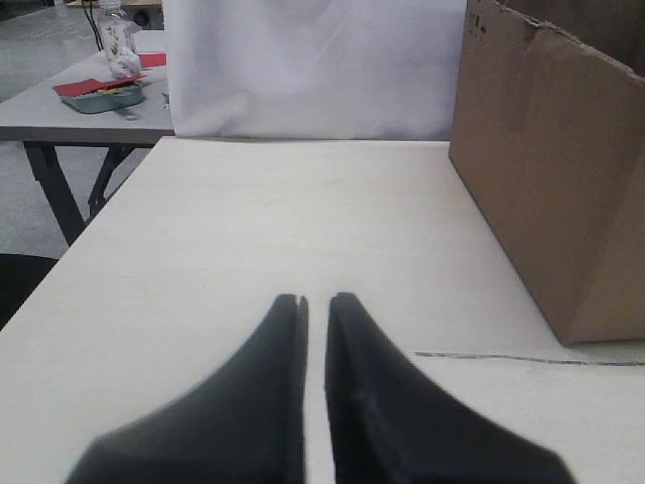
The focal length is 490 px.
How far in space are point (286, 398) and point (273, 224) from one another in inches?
17.22

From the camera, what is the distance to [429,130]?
675 mm

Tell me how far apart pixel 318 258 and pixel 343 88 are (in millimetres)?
279

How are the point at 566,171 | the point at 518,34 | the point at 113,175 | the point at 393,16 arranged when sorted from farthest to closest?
1. the point at 113,175
2. the point at 393,16
3. the point at 518,34
4. the point at 566,171

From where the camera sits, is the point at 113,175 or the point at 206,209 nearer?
the point at 206,209

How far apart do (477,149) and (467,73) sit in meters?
0.090

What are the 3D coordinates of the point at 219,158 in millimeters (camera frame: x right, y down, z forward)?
(-131, -79, 642)

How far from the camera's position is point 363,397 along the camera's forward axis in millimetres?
72

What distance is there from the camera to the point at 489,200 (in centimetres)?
49.1

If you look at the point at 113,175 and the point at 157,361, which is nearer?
the point at 157,361

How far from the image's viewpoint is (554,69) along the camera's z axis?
1.137 ft

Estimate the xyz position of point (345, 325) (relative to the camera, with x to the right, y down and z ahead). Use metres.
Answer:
(0.005, 0.021, 0.099)

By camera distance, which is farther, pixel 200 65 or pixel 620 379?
pixel 200 65

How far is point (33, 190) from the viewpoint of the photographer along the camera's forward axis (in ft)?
6.409

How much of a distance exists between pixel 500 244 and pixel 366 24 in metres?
0.311

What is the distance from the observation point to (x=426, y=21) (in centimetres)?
59.9

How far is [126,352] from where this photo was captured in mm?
362

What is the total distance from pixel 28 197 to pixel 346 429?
7.087ft

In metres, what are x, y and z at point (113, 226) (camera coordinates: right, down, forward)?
(-0.211, 0.007, 0.509)

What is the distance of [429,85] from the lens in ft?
2.100

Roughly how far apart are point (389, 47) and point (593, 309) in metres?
0.401

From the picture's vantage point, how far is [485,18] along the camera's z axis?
481 mm

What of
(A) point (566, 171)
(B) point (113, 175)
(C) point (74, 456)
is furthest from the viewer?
(B) point (113, 175)
